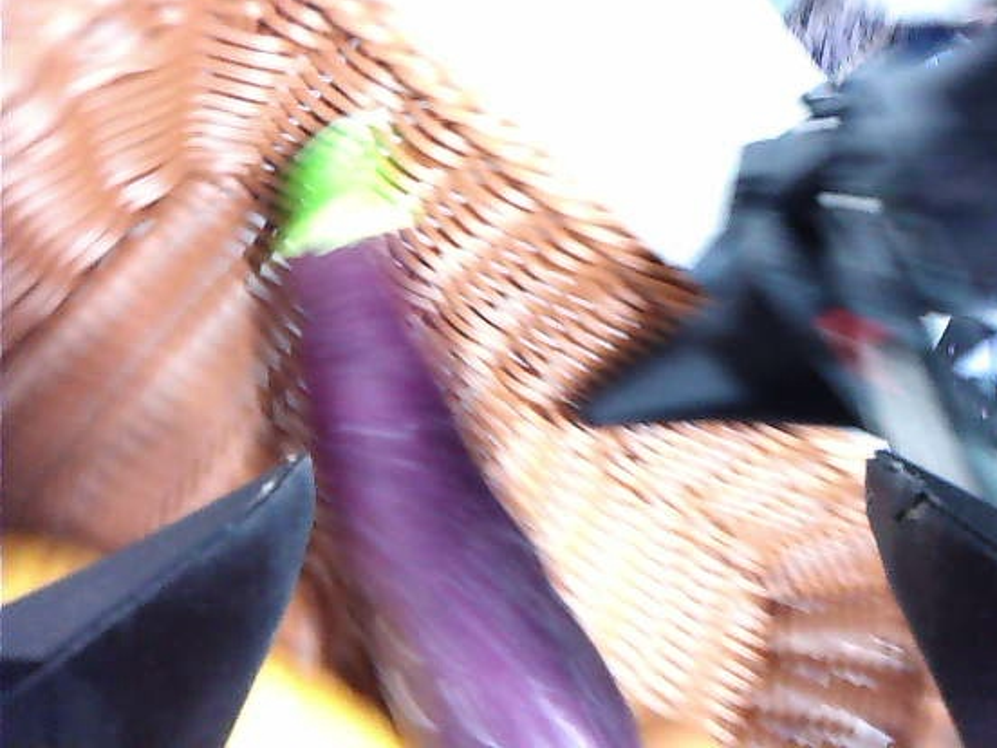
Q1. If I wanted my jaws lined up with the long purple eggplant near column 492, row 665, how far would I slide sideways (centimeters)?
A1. left 1.2

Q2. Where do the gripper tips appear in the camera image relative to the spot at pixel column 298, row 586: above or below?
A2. above

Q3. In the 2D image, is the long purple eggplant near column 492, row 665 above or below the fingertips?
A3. below

